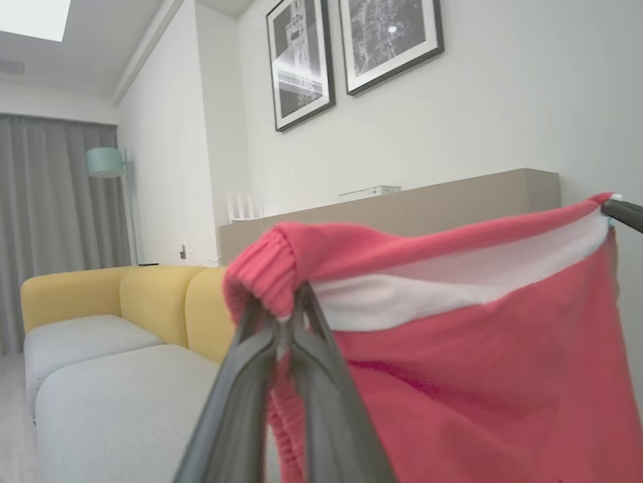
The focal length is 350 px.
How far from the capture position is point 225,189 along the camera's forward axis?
1975 millimetres

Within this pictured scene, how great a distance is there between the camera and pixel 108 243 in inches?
123.18

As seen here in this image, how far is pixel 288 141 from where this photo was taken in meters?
1.849

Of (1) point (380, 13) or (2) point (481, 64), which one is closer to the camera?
(2) point (481, 64)

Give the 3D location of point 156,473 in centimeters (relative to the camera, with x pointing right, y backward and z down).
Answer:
(-29.8, -58.0, 42.3)

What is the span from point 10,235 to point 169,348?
2.348 m

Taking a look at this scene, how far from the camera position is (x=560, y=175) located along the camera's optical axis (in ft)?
3.440

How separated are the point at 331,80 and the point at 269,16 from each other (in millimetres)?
626

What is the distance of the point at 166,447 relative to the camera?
2.138 feet

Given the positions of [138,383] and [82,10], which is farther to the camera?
[82,10]

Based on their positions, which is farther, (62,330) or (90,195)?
(90,195)

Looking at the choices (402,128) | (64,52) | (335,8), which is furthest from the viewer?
(64,52)

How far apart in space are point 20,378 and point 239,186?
1894 mm

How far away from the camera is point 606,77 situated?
3.173 feet

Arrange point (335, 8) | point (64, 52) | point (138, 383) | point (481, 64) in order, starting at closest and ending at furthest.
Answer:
point (138, 383)
point (481, 64)
point (335, 8)
point (64, 52)

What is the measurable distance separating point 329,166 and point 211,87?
0.898 meters

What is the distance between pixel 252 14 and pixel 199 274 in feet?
4.985

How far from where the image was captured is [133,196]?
9.876ft

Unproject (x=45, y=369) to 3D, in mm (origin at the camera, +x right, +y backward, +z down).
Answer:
(-1129, -1273, 522)

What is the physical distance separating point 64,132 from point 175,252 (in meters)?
1.796

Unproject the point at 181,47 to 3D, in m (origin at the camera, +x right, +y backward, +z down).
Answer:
(-0.848, -2.089, -1.175)

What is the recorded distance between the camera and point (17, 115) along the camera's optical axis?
8.709 ft

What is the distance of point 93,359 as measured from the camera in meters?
1.249
